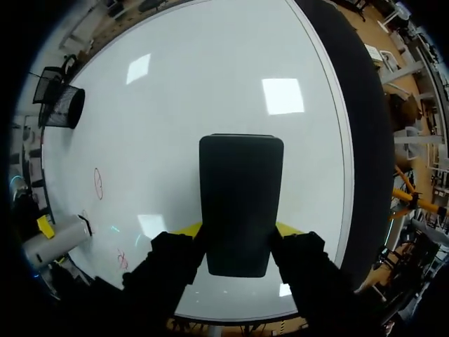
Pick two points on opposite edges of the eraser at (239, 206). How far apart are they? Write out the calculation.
Real size ≈ 5.1 cm
Edges: (201, 206), (278, 206)
Size in the image = 278 - 201 = 77 px
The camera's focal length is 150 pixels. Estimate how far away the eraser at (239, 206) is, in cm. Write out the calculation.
Depth = focal length · real size / size in the image = 150 · 5.1 / 77 = 9.9 cm
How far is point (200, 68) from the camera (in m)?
0.13
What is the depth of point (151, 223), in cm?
15.3
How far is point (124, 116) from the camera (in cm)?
13.9
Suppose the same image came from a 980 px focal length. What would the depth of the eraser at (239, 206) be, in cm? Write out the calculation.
Depth = focal length · real size / size in the image = 980 · 5.1 / 77 = 64.9 cm
